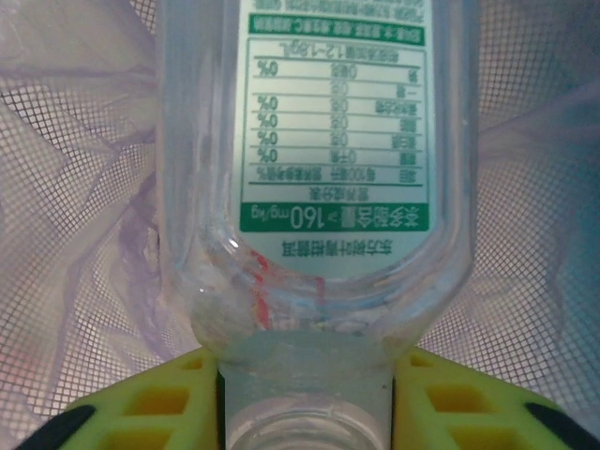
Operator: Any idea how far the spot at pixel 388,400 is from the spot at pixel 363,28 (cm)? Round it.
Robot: 8
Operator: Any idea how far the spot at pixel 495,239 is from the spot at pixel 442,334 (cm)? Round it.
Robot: 7
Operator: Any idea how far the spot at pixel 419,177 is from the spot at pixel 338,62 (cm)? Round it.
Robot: 3
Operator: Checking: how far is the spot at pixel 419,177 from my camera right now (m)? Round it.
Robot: 0.08
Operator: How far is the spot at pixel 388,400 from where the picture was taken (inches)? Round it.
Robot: 3
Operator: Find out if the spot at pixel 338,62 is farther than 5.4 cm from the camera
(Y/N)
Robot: Y
